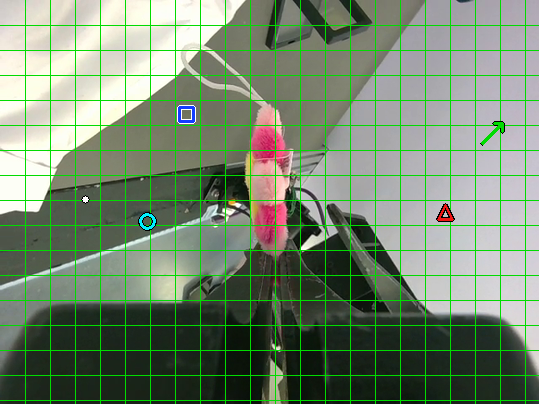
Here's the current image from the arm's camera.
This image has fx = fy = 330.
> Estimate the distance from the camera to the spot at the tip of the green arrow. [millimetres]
I'd say 609 mm.
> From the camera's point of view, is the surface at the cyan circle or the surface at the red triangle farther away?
The surface at the red triangle, by depth.
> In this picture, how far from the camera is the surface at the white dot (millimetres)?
Close to 336 mm.
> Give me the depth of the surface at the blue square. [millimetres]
It's 359 mm away.
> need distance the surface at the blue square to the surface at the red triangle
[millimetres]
That's roughly 580 mm.
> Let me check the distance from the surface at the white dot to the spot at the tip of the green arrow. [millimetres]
Somewhere around 695 mm.
